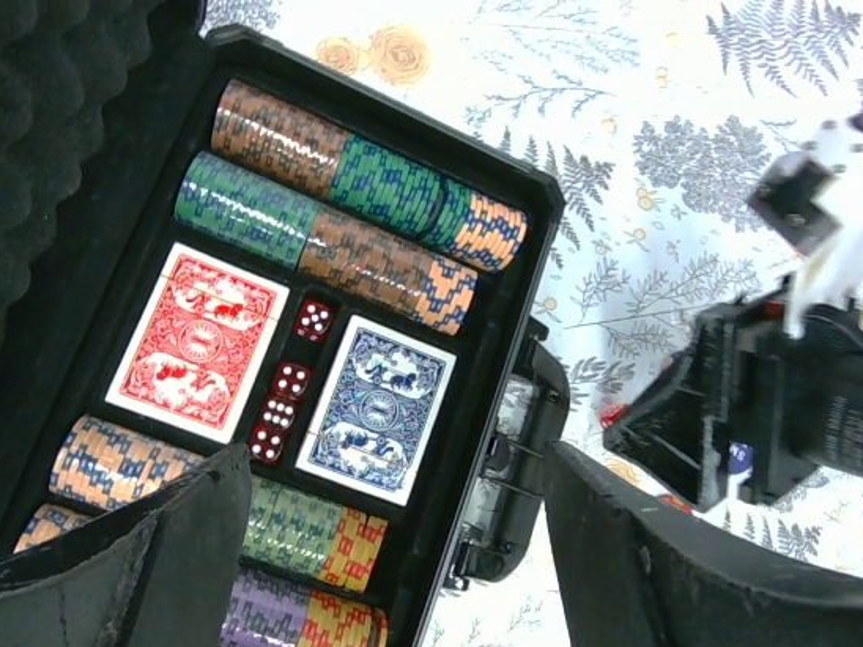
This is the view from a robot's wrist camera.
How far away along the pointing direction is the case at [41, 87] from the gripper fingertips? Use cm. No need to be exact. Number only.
15
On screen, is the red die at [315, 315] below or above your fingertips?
above
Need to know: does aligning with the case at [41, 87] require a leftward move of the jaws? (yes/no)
yes
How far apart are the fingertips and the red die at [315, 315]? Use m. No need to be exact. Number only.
0.20
